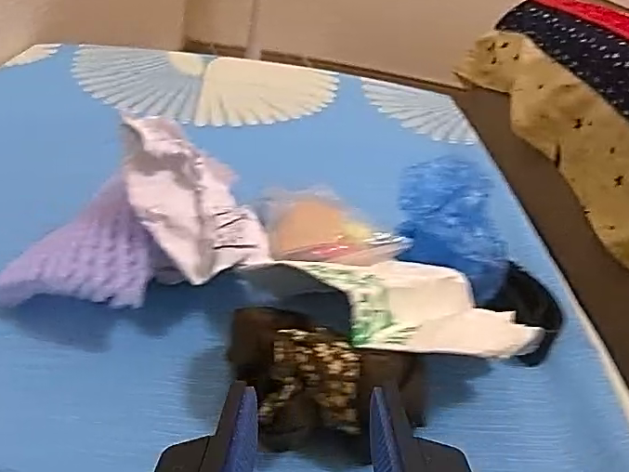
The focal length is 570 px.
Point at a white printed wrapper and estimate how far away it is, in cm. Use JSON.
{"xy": [411, 309], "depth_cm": 22.3}
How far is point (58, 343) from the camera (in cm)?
22.6
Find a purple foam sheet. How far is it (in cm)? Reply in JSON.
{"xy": [76, 268], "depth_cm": 22.9}
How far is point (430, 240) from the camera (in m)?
0.28
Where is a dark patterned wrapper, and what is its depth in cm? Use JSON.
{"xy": [318, 379], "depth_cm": 19.6}
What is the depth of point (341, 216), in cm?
29.2
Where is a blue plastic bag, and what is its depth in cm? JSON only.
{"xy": [448, 216], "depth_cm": 28.4}
